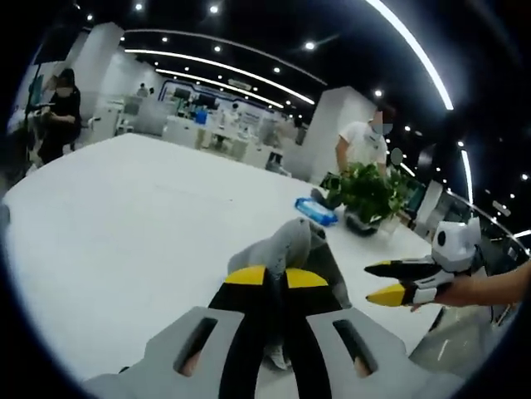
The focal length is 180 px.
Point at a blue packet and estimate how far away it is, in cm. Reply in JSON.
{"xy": [321, 215], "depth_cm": 64.1}
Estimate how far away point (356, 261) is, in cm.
46.1
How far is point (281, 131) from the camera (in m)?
3.751
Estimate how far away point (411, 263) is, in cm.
20.1
